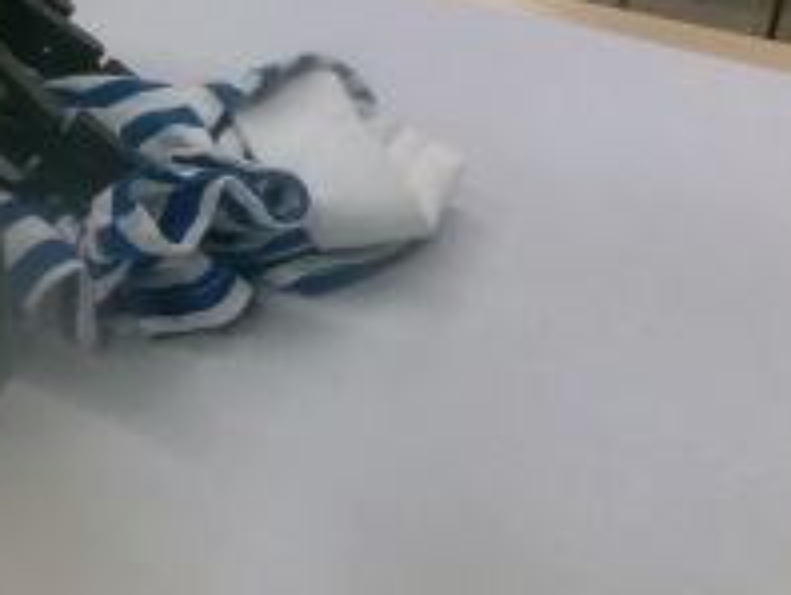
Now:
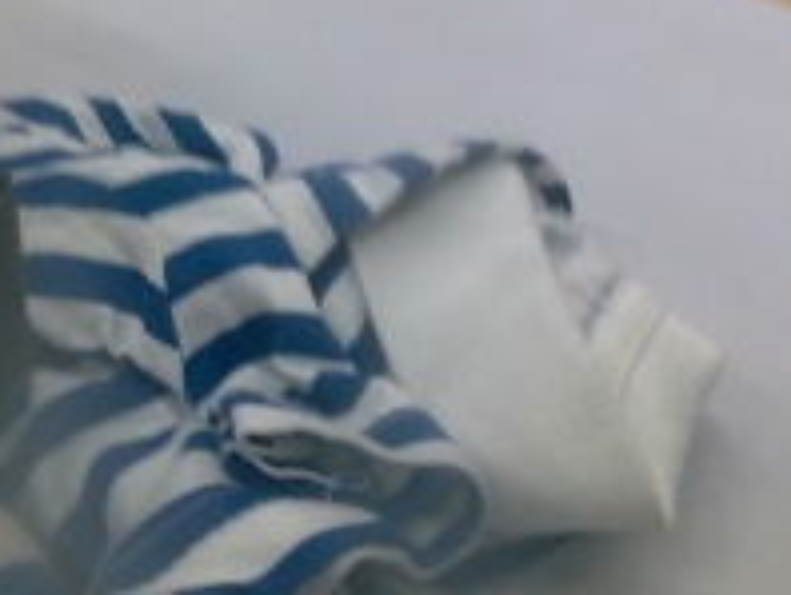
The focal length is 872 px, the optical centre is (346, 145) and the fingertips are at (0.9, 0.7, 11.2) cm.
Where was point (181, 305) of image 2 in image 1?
[141, 148]
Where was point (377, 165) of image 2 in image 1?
[248, 74]
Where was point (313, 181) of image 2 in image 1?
[210, 86]
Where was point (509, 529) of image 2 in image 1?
[337, 248]
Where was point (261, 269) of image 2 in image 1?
[181, 127]
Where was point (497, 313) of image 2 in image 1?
[325, 139]
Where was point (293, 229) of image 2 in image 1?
[198, 106]
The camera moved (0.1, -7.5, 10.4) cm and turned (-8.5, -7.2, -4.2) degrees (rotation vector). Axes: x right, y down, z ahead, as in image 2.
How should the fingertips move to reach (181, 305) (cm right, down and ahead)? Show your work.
Match in image 1: (141, 148)
Lens distortion: small
Corrected for the turn = (141, 148) rotated by (8.5, 7.2, 4.2) degrees = (257, 8)
Parallax in y = 8 - 305 = -297 px
Pixels from centre = 8 - 145 = -137 px
Depth = (focal length × move down - pixels from centre × move ahead) / parallax = (872 × (-7.5) - (-137) × 10.4) / (-297) = (-6540 - (-1424.8)) / (-297) = -5115.2 / (-297) = 17.2 cm
Right of the camera = (x - centre x) × depth / focal length = (181 - 346) × 17.2 / 872 = -3.3 cm
Down from the camera = (y - centre y) × depth / focal length = (305 - 145) × 17.2 / 872 = 3.2 cm
Offset = (right, down, depth) - fingertips = (-3.3, 3.2, 17.2) - (0.9, 0.7, 11.2) = (-4.2, 2.5, 6.0) cm
Between the fingers? no
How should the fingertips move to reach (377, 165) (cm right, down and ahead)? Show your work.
Match in image 1: (248, 74)
Lens distortion: small
Corrected for the turn = (248, 74) rotated by (8.5, 7.2, 4.2) degrees = (367, -61)
Parallax in y = -61 - 165 = -226 px
Pixels from centre = -61 - 145 = -206 px
Depth = (focal length × move down - pixels from centre × move ahead) / parallax = (872 × (-7.5) - (-206) × 10.4) / (-226) = (-6540 - (-2142.4)) / (-226) = -4397.6 / (-226) = 19.5 cm
Right of the camera = (x - centre x) × depth / focal length = (377 - 346) × 19.5 / 872 = 0.7 cm
Down from the camera = (y - centre y) × depth / focal length = (165 - 145) × 19.5 / 872 = 0.4 cm
Offset = (right, down, depth) - fingertips = (0.7, 0.4, 19.5) - (0.9, 0.7, 11.2) = (-0.2, -0.3, 8.3) cm
Between the fingers? no
